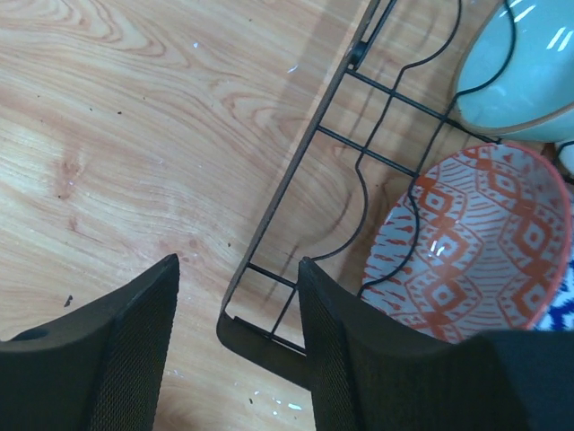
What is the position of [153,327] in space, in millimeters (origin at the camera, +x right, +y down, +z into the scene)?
(-38, 32, 106)

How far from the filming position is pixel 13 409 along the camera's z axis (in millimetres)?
49

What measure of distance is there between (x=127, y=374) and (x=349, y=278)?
0.187 metres

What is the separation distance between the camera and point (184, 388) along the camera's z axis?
0.807 feet

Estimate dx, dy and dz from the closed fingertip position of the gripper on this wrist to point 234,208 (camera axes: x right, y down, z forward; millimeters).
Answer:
(-15, -23, 99)

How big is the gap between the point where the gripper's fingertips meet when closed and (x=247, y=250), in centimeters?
10.1

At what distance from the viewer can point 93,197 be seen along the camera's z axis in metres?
0.237

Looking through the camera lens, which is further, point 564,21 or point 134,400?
point 564,21

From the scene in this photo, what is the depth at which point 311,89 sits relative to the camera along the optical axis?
25.1cm

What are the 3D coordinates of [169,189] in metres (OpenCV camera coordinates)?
(-0.076, -0.016, 0.242)

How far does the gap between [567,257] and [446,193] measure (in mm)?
90

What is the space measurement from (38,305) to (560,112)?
297 mm

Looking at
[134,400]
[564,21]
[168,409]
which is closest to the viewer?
[134,400]

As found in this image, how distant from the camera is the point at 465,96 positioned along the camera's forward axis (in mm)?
235

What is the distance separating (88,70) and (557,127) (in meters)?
0.256

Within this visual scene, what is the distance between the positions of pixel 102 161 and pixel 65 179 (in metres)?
0.026

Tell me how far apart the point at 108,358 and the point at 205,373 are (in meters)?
0.190

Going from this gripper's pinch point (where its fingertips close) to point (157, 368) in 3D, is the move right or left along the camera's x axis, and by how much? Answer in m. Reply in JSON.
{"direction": "left", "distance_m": 0.019}

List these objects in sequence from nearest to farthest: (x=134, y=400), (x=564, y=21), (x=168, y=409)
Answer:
1. (x=134, y=400)
2. (x=564, y=21)
3. (x=168, y=409)

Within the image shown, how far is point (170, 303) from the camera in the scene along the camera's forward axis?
0.127m

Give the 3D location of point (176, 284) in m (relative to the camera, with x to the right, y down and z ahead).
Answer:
(-0.040, 0.025, 0.137)

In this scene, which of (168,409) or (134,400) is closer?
(134,400)

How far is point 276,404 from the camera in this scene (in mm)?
252

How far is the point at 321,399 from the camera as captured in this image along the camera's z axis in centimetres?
9.3

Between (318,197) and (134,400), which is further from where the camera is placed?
(318,197)

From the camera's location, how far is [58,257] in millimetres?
236

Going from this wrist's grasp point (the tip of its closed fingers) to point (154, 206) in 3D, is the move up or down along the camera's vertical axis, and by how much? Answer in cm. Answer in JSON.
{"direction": "up", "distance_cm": 2.5}
